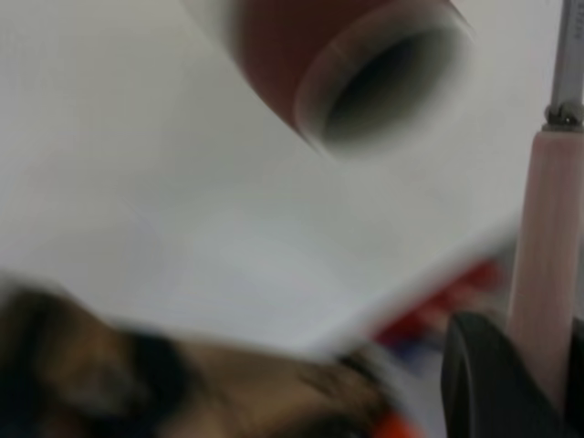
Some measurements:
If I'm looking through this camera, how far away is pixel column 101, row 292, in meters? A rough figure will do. 0.44m
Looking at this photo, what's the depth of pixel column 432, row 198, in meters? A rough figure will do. 0.58m
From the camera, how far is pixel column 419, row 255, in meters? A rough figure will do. 0.69m
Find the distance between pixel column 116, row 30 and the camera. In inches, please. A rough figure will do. 11in
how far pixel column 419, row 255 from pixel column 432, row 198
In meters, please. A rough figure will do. 0.13m
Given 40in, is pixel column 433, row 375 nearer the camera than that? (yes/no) no
